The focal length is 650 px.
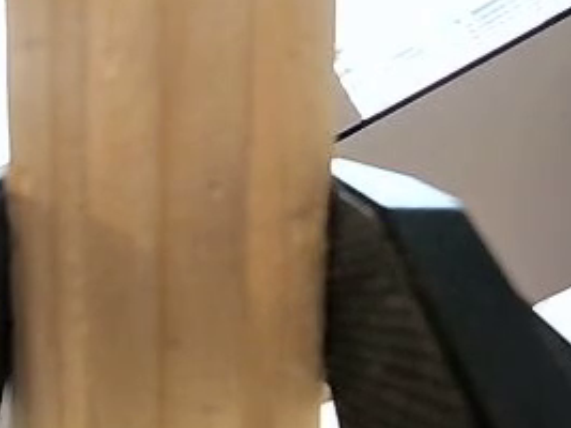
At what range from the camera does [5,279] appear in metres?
0.079

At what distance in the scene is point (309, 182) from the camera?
0.084m

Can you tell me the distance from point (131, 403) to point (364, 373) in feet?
0.097

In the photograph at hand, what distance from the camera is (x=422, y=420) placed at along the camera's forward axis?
0.224 ft

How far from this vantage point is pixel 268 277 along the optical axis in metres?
0.084

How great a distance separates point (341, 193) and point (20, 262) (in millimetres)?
42

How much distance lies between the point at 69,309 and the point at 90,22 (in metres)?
0.036

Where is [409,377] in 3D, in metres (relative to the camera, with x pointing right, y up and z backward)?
(0.012, -0.016, -0.069)

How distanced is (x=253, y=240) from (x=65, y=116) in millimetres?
28

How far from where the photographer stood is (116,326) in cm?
8.1

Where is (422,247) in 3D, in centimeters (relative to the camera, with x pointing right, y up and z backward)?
(1.4, -0.3, -7.2)

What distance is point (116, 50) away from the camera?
74 mm

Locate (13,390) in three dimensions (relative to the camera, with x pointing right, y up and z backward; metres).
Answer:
(-0.037, -0.025, -0.086)

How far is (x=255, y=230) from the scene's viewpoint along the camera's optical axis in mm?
82

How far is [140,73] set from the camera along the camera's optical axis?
2.94 inches

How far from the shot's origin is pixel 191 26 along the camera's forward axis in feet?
0.246

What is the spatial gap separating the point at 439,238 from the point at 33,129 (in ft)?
0.159
